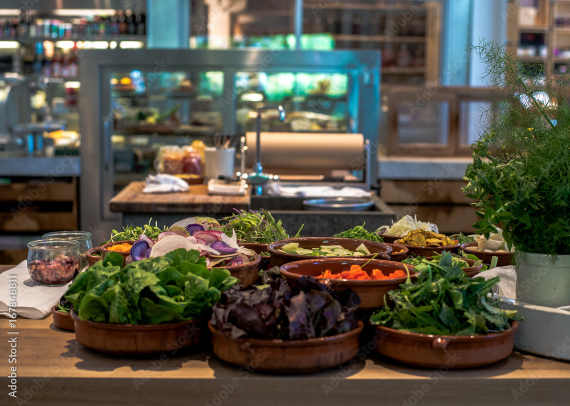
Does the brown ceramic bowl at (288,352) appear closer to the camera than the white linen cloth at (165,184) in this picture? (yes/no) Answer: yes
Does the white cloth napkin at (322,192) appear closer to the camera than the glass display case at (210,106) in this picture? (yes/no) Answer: yes
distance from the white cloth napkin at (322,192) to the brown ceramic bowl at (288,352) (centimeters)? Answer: 175 centimeters
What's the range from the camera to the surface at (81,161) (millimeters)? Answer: 4565 millimeters
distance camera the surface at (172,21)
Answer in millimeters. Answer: 5813 millimeters
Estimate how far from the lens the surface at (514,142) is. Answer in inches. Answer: 72 inches
